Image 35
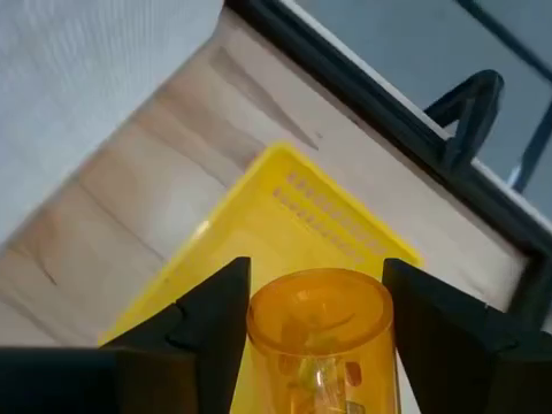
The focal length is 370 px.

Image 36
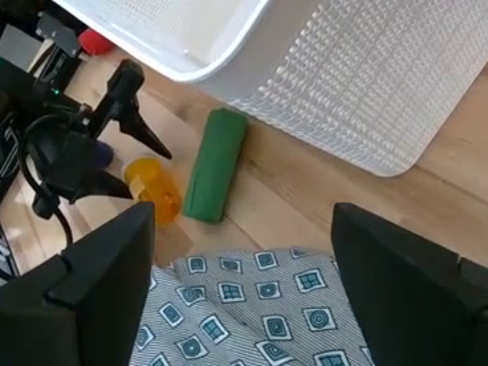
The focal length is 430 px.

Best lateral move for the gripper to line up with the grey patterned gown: right.
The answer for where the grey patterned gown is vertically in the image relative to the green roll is down.
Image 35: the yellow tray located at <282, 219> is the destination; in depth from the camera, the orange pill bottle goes farther
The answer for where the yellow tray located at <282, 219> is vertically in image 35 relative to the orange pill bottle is up.
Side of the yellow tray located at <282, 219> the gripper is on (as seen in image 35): right
